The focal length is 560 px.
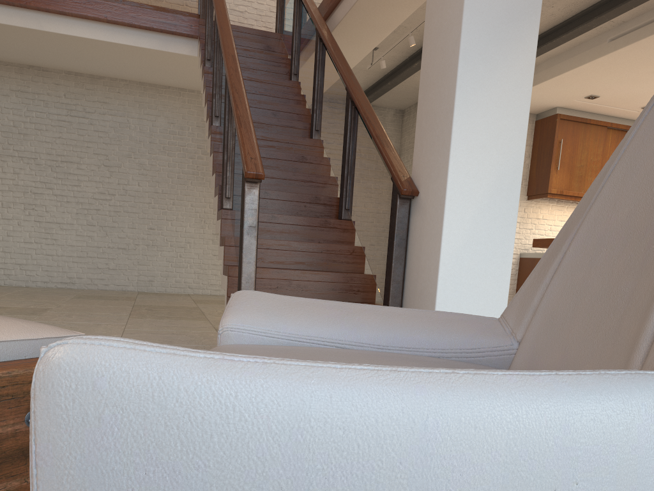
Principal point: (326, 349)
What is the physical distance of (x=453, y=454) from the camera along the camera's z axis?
1.48ft

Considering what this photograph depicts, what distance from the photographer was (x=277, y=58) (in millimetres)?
6186

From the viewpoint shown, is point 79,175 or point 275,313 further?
point 79,175

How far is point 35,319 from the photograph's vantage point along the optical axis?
4.42 m

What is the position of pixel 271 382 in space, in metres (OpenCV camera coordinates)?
(-0.04, 0.03, 0.43)

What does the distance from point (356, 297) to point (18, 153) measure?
6002mm

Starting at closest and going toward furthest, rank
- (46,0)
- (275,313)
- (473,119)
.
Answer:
(275,313) → (473,119) → (46,0)

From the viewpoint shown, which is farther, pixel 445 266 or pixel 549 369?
pixel 445 266

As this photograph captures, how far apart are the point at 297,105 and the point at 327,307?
490 centimetres

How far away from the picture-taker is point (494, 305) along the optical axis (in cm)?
309

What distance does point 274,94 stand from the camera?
5527 millimetres

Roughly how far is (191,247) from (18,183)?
2362 mm

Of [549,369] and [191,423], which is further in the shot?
[549,369]

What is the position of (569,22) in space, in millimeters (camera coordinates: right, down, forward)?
(2322, -3127, 5334)

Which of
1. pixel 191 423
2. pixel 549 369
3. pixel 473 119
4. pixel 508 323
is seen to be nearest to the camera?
pixel 191 423

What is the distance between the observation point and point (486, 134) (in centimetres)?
290

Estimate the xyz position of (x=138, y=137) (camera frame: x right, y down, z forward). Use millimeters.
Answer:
(-2617, -2932, 7721)

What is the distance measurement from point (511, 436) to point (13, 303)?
5957 mm

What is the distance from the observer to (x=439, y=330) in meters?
1.21

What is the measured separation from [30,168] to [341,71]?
16.9ft

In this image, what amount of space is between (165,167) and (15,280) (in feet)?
8.45

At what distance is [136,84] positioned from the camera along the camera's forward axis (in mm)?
7601

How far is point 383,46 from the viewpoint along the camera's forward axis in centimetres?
628
